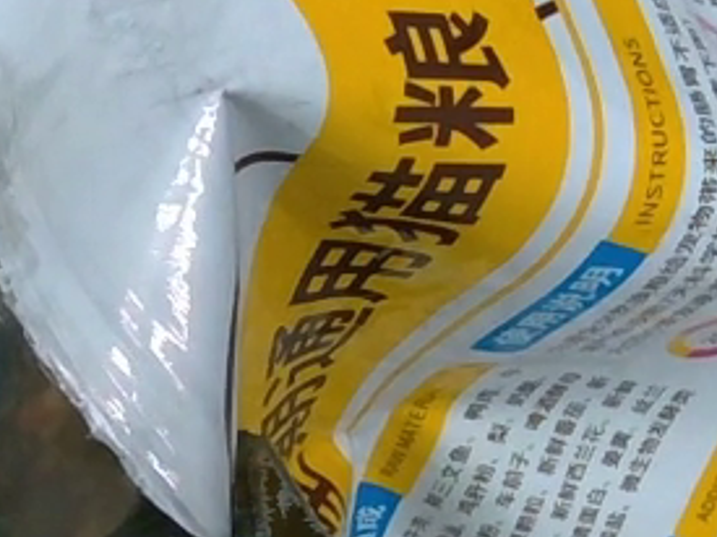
Depth reading at the spot at (460, 32)?
Answer: Roughly 0.144m
How far does the spot at (314, 316) lie from the point of view of this shot?
Answer: Roughly 0.151m
The spot at (181, 105): less than 0.3m from camera? Write 1 for yes and 0 for no.
Answer: 1
